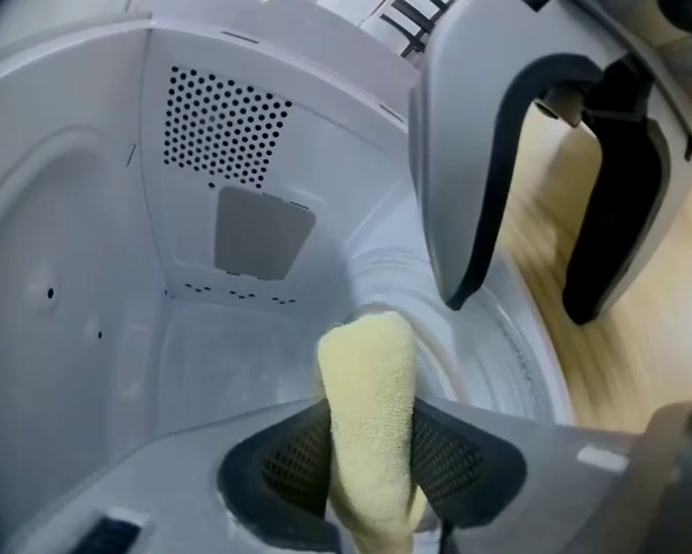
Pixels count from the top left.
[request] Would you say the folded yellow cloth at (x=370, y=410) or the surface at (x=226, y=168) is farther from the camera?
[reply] The surface at (x=226, y=168) sits farther back.
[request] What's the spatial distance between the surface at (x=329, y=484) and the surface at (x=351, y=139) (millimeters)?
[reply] About 182 millimeters, straight-line.
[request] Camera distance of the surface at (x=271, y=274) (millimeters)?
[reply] That's 210 millimeters.
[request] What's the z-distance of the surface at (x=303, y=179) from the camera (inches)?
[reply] It's about 4.9 inches away.
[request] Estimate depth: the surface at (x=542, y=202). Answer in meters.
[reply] Roughly 0.097 meters.
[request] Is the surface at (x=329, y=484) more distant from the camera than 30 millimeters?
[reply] Yep.
